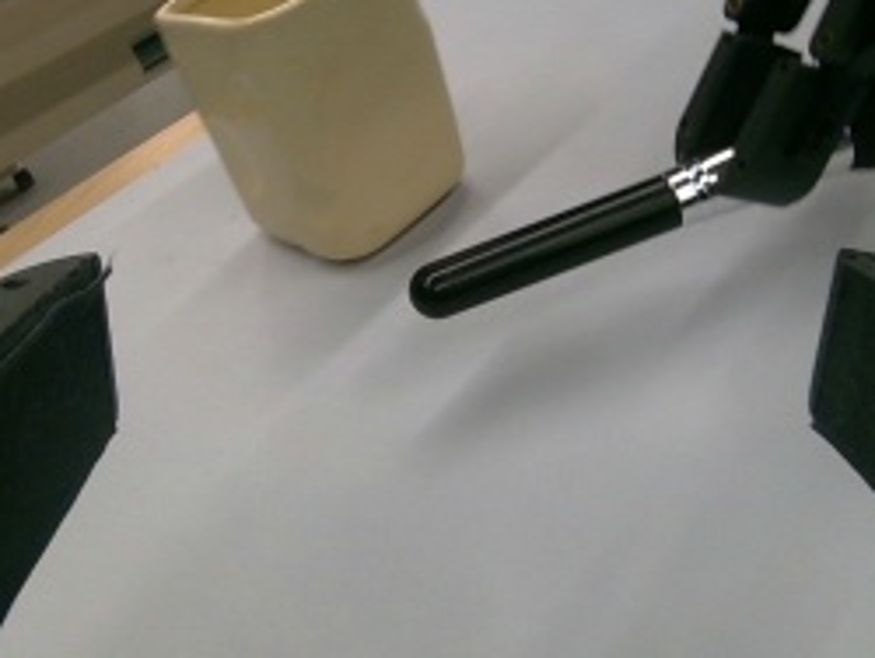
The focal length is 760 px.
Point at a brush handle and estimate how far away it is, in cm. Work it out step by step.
Pixel: (621, 218)
Opposite edges: (411, 300), (676, 198)
Size in the image = √((676 − 411)² + (300 − 198)²) = 284 px
Actual size ≈ 8.0 cm
Distance from the camera = focal length × actual size / size in the image = 760 × 8.0 / 284 = 21.4 cm
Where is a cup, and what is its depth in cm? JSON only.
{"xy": [299, 36], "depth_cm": 25.4}
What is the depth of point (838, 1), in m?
0.18
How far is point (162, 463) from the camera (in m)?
0.26
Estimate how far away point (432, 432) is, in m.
0.23
